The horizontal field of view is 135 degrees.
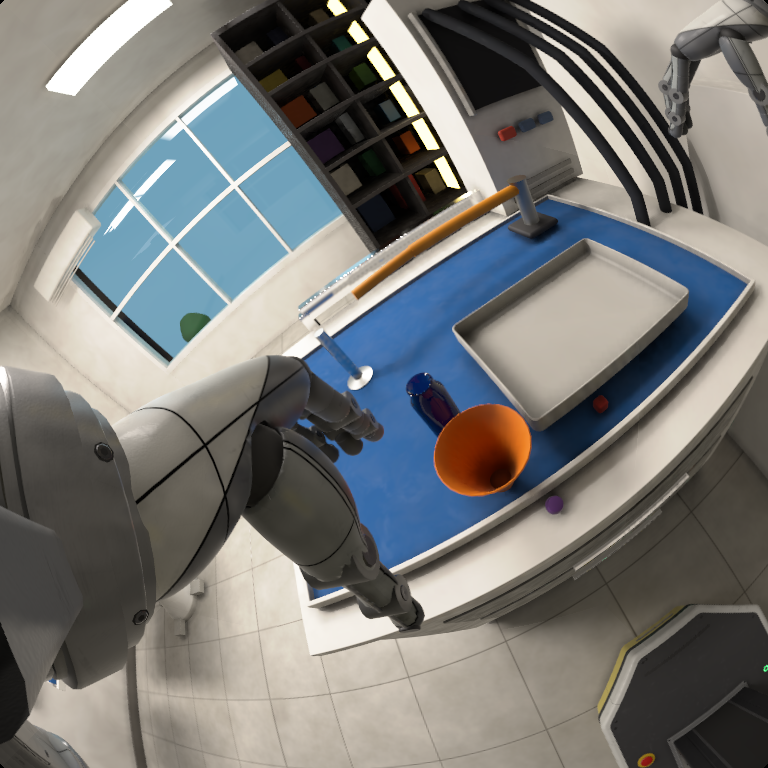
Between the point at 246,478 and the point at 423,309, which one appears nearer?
the point at 246,478

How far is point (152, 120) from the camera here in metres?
1.661

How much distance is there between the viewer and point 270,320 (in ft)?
10.649

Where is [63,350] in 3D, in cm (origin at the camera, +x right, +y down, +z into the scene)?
(-382.3, -40.0, 252.2)

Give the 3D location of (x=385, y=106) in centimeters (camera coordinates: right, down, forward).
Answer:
(1.1, -209.5, 183.1)

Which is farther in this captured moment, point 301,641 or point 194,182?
point 194,182

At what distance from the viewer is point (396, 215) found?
8.144 feet

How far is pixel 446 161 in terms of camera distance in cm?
206.3

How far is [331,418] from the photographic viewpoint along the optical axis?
169mm

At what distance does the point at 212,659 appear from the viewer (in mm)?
1274

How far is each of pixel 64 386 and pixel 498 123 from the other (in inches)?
173.94

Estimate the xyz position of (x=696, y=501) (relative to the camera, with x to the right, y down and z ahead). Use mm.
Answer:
(1109, 417, 718)

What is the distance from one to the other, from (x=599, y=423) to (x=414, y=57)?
82.3 centimetres

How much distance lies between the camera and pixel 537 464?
0.343m

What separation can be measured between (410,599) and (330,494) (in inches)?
3.05

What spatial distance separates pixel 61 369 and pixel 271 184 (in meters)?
3.243

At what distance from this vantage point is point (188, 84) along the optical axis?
1.578 metres

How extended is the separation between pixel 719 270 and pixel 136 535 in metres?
0.685

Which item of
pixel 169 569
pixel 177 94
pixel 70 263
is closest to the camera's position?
pixel 169 569

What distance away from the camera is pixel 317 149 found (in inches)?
76.19

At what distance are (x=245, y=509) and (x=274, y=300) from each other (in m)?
3.356

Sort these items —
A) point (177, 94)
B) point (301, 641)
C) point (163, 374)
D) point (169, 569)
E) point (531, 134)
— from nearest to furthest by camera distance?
point (169, 569), point (531, 134), point (301, 641), point (177, 94), point (163, 374)
